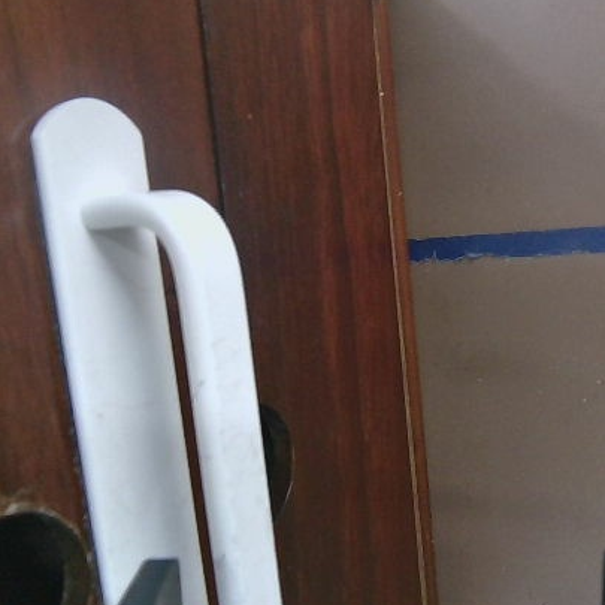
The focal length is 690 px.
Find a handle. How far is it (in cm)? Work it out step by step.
Location: (105, 224)
Endpoints: (73, 401), (253, 375)
Size in the image = sqrt((253 - 73)^2 + (401 - 375)^2) = 182 px
True size: about 3.9 cm
Depth = focal length * true size / size in the image = 690 * 3.9 / 182 = 14.8 cm
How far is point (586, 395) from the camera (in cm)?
26.3
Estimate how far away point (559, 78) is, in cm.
24.9
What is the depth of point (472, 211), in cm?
27.4
